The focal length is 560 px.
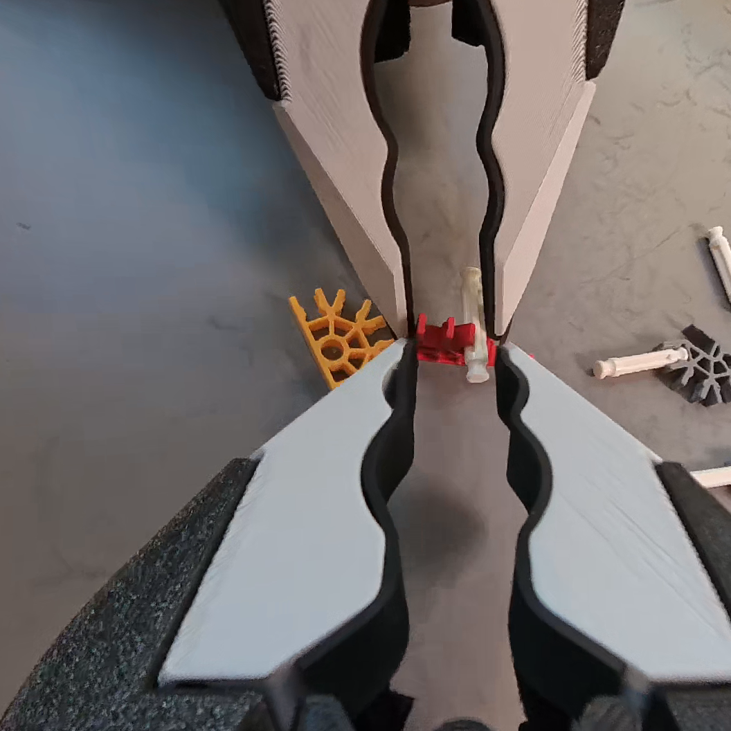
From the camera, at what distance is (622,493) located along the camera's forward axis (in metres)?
0.082

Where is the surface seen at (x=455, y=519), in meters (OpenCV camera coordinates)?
(0.027, 0.045, 0.153)

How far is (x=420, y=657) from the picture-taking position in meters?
0.140

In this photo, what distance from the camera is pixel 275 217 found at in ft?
0.594

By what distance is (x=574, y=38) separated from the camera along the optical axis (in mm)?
121

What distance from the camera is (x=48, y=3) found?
0.652 ft

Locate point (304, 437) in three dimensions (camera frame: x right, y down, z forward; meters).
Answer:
(-0.010, 0.014, 0.104)

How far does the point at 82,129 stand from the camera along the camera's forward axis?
7.28 inches

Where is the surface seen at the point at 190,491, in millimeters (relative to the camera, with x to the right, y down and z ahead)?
(-43, 34, 151)

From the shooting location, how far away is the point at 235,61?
199mm

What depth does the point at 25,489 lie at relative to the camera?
0.489 feet

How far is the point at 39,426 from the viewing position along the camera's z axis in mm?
154
